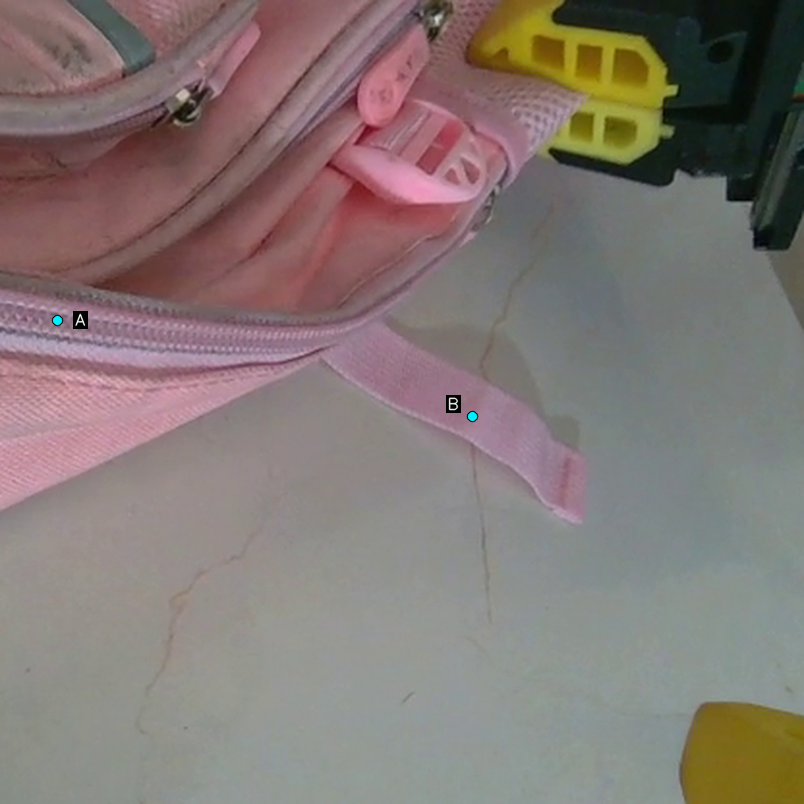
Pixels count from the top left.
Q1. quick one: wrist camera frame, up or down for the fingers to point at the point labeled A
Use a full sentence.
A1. In the gripper's camera frame, the direction toward the point labeled A is up.

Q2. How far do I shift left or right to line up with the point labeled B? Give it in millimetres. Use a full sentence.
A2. I need to move sideways to line up with the point labeled B, and the move is 57 millimeters right.

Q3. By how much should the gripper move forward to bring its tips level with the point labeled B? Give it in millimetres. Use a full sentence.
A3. The gripper's remaining advance to be level with the point labeled B is 160 millimeters.

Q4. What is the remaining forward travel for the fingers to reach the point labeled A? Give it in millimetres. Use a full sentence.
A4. For the fingertips to be even with the point labeled A, the arm must advance 44 millimeters.

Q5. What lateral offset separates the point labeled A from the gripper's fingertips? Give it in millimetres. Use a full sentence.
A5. Compared with the fingertips, the point labeled A sits off to the side by 37 millimeters left.

